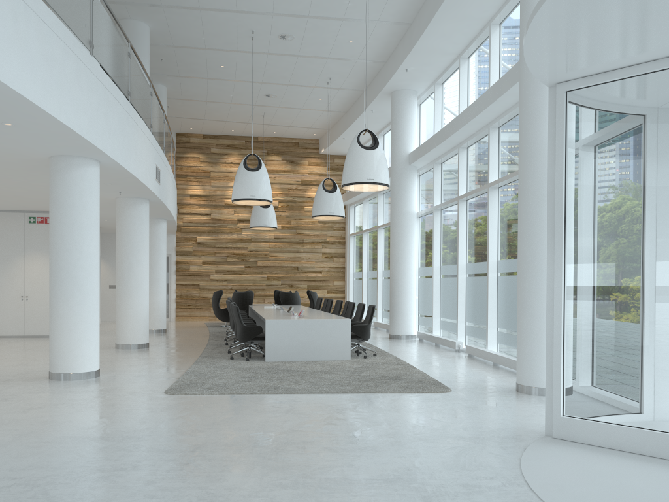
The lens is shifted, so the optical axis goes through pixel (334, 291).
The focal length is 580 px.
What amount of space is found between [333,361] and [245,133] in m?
13.1

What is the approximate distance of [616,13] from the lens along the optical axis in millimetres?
3771

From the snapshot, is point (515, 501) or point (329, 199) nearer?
point (515, 501)

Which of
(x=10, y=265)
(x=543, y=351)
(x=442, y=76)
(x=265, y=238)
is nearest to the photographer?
(x=543, y=351)

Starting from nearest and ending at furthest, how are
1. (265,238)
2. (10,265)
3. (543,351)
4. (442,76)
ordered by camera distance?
(543,351) < (442,76) < (10,265) < (265,238)

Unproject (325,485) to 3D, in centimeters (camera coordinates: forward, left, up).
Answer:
(390, 6, -131)

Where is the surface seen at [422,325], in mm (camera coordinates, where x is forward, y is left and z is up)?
(14928, -2264, -893)

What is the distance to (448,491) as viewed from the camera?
380 cm

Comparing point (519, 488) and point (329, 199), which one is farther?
point (329, 199)

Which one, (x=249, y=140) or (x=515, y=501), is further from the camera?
(x=249, y=140)

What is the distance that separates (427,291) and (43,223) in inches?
378

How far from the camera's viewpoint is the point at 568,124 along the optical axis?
5053 millimetres

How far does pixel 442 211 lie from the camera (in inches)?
533

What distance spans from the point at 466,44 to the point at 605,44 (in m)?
7.95

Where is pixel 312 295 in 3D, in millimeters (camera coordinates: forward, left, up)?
(18283, 691, -146)

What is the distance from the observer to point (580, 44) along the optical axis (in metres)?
4.25

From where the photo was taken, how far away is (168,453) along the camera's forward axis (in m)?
4.61

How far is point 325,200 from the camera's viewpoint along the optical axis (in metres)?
14.8

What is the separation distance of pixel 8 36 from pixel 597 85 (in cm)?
515

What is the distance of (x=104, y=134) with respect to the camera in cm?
779

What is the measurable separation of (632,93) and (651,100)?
161 millimetres

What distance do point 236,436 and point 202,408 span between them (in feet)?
4.27

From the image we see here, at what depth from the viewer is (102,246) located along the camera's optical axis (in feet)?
66.6
